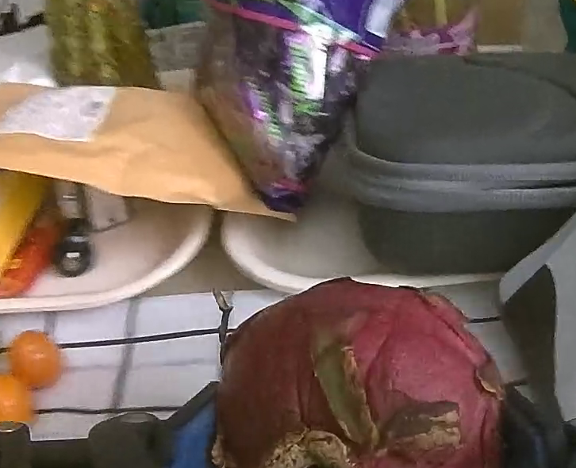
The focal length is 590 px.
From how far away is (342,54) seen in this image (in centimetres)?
29.2

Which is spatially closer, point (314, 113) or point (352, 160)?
point (352, 160)

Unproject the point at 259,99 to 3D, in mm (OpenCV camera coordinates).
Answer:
(-16, -68, 298)

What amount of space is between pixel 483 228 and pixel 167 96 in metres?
0.209

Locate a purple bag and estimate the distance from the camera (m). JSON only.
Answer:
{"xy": [321, 15], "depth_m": 0.283}

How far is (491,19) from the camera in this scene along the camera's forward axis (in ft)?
1.511

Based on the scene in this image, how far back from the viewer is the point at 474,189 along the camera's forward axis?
223 mm

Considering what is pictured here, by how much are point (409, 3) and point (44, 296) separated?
281mm

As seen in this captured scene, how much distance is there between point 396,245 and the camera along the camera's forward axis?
0.248 metres

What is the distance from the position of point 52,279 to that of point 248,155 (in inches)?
5.05

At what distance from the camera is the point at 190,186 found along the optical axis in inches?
11.14

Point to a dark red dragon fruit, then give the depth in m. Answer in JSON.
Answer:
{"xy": [360, 420], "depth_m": 0.099}

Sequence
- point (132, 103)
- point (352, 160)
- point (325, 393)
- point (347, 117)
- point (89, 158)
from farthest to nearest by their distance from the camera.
point (132, 103) → point (347, 117) → point (89, 158) → point (352, 160) → point (325, 393)

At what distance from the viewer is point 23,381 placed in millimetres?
237

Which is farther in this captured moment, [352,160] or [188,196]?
[188,196]

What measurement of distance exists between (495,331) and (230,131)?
0.167 metres

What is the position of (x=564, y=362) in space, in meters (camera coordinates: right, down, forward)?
(0.097, 0.046, 0.191)

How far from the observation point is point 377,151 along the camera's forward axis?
0.244 meters

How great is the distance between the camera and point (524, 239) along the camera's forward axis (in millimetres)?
226

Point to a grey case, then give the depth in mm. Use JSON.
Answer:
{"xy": [497, 149], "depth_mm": 223}
